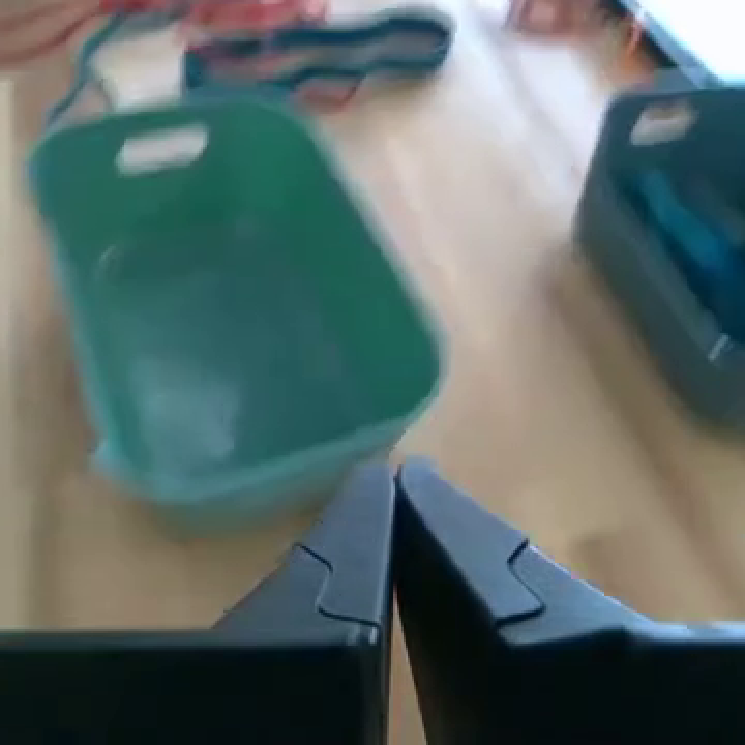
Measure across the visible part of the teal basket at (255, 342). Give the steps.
Real size ≈ 10.5 cm
Edge pixels: (73, 340), (394, 268)
Size in pixels = sqrt((394 - 73)^2 + (340 - 268)^2) = 329 px
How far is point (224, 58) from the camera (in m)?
0.359
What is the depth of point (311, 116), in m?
0.347
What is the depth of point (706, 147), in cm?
31.3
